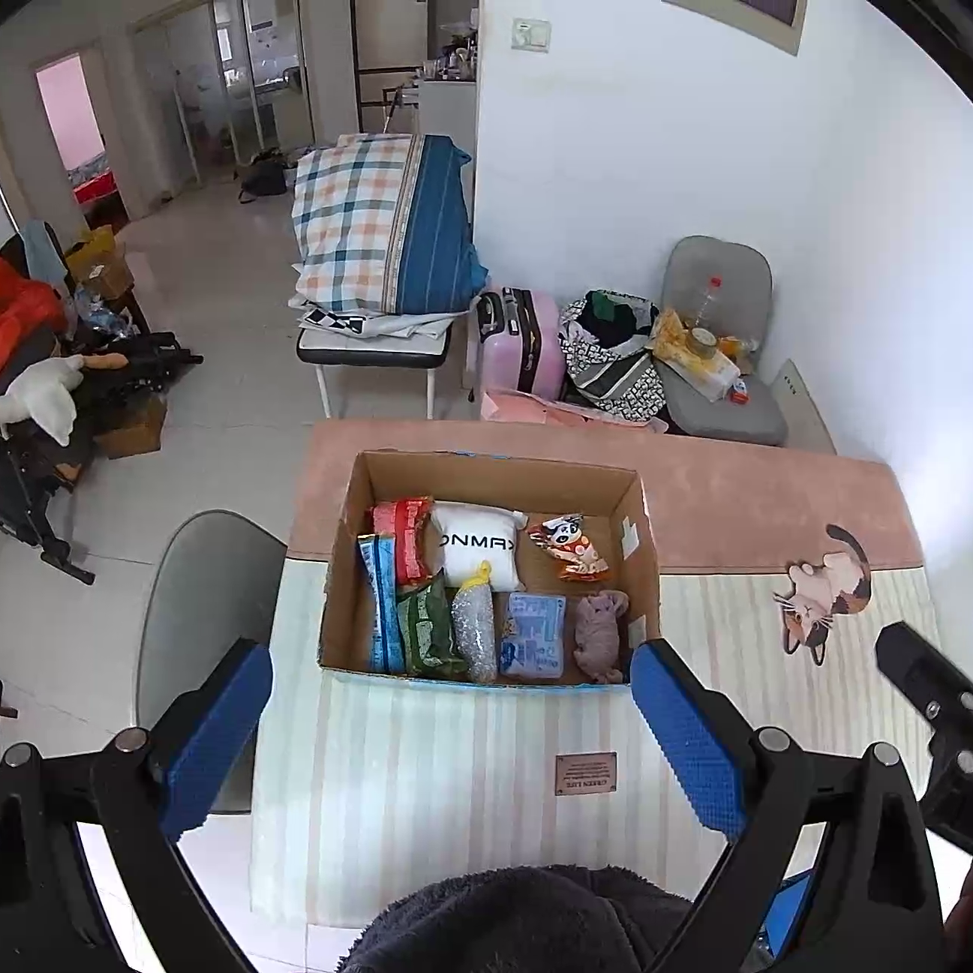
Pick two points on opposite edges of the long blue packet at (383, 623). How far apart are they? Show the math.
True span: about 15.8 cm
Endpoints: (376, 534), (387, 673)
Span in the image = sqrt((387 - 376)^2 + (673 - 534)^2) = 139 px
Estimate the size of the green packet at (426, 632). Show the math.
True span: about 9.8 cm
Endpoints: (415, 589), (439, 677)
Span in the image = sqrt((439 - 415)^2 + (677 - 589)^2) = 91 px
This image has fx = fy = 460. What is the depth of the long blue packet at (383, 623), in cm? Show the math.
Depth = focal length * true span / span in the image = 460 * 15.8 / 139 = 52.3 cm
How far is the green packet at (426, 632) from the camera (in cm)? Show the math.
Depth = focal length * true span / span in the image = 460 * 9.8 / 91 = 49.5 cm
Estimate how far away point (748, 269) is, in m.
1.014
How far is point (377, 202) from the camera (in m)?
1.016
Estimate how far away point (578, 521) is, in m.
0.566
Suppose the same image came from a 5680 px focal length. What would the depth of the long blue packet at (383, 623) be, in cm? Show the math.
Depth = focal length * true span / span in the image = 5680 * 15.8 / 139 = 645.6 cm
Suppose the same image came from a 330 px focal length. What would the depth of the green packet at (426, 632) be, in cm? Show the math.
Depth = focal length * true span / span in the image = 330 * 9.8 / 91 = 35.5 cm
